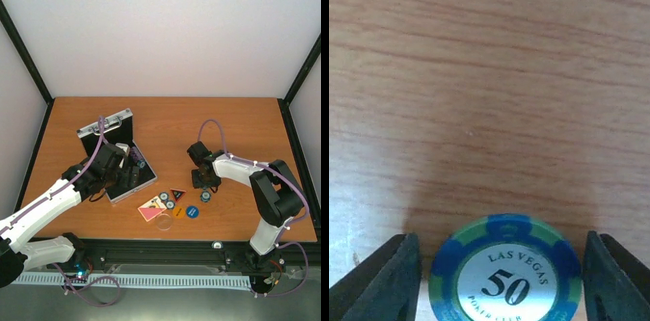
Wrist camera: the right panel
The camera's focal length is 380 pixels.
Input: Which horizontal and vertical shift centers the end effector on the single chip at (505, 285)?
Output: Right by 0.1 centimeters and down by 0.5 centimeters
